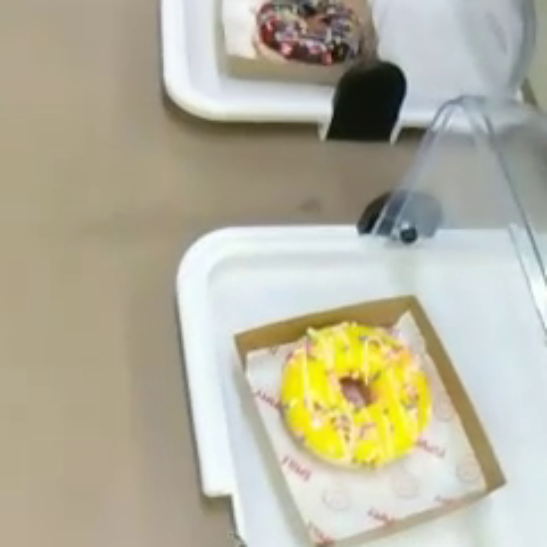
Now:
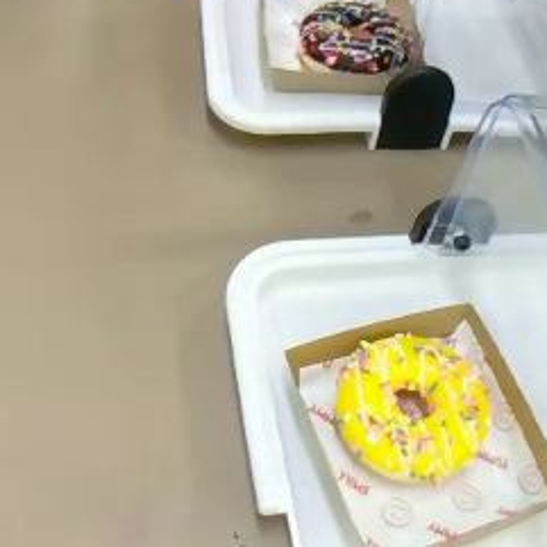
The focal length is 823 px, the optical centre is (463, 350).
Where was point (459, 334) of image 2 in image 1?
[402, 325]
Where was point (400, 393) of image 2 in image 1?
[344, 381]
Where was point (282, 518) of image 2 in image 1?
[227, 500]
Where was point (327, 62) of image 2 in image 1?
[283, 51]
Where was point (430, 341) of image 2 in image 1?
[374, 331]
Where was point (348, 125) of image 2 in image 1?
[300, 115]
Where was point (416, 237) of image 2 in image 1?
[364, 228]
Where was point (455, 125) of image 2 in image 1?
[405, 120]
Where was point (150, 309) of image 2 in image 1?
[101, 290]
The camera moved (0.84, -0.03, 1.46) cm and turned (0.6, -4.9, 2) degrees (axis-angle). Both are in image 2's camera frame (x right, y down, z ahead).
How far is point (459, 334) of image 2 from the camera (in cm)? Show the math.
Same point in image 1: (402, 325)
Lens distortion: small
Without the rotation = (402, 325) rotated by (-0.6, 4.9, -2) degrees = (472, 335)
Shift in x = 472 − 459 = 13 px
Pixels from centre = 472 − 463 = 9 px
Depth = (focal length × move right − pixels from centre × move ahead) / shift = (823 × 0.84 − 9 × 1.46) / 13 = (691.32 − 13.14) / 13 = 678.18 / 13 = 52.2 cm
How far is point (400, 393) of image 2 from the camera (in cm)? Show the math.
Same point in image 1: (344, 381)
Lens distortion: small
Without the rotation = (344, 381) rotated by (-0.6, 4.9, -2) degrees = (416, 392)
Shift in x = 416 − 400 = 16 px
Pixels from centre = 416 − 463 = -47 px
Depth = (focal length × move right − pixels from centre × move ahead) / shift = (823 × 0.84 − (-47) × 1.46) / 16 = (691.32 − (-68.62)) / 16 = 759.94 / 16 = 47.5 cm
